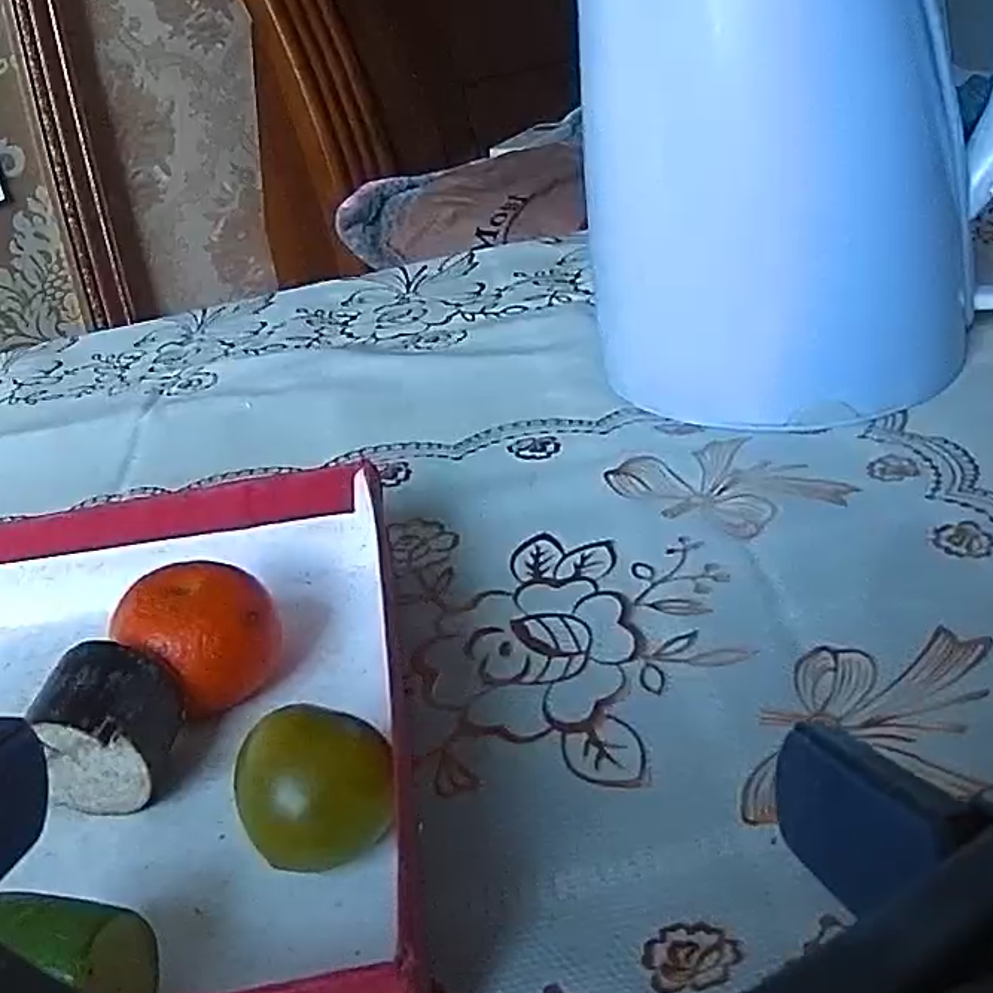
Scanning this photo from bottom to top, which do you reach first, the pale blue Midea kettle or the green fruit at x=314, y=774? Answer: The green fruit
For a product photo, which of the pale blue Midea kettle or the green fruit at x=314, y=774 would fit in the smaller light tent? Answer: The green fruit
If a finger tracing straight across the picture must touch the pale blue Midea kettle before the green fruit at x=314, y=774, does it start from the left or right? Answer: Right
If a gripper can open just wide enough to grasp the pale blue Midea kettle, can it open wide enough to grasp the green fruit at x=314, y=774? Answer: Yes
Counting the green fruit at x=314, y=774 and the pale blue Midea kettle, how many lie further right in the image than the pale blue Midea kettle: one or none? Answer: None
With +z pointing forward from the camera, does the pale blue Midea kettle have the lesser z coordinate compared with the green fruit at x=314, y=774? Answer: No
